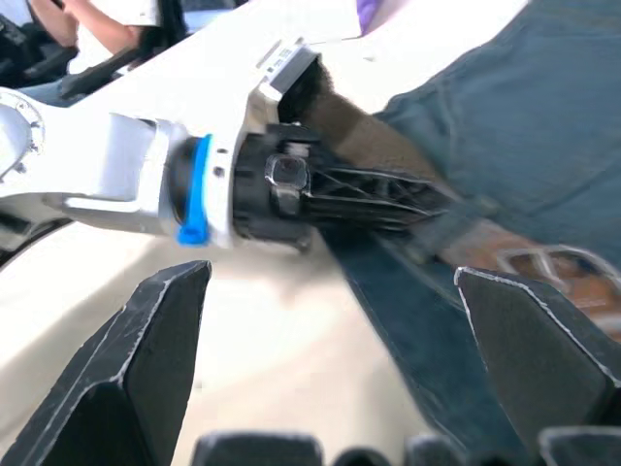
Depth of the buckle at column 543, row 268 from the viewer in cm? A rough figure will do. 16
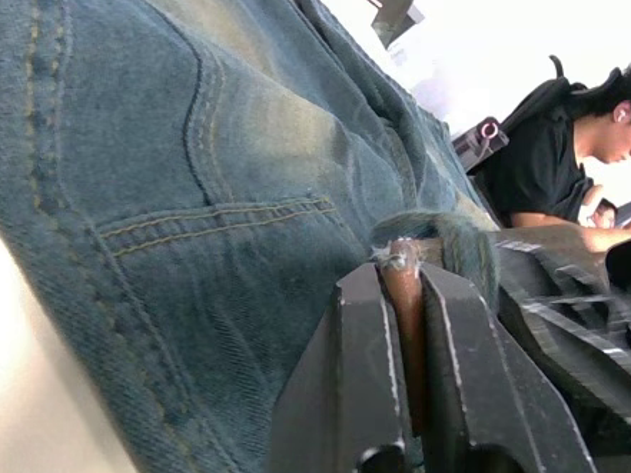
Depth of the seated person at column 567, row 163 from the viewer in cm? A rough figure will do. 124
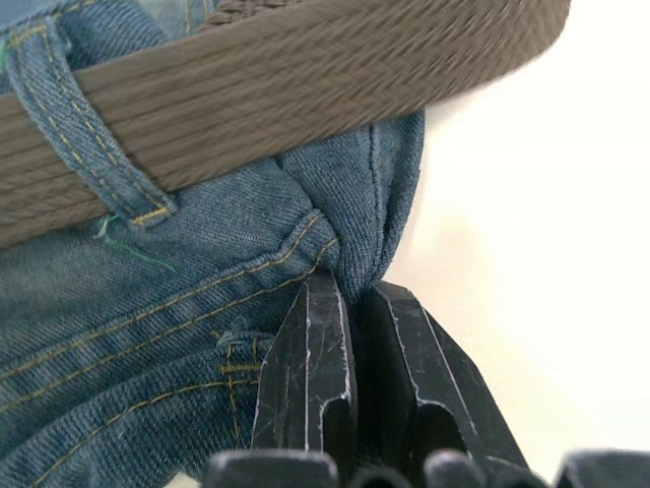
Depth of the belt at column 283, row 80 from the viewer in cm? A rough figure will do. 9
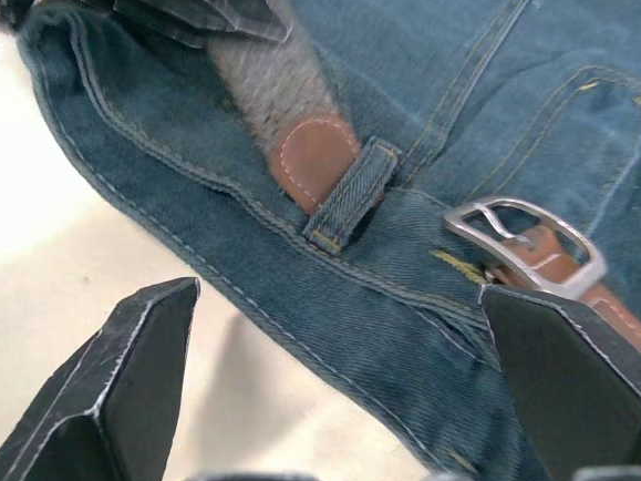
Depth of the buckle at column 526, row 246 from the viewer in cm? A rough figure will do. 12
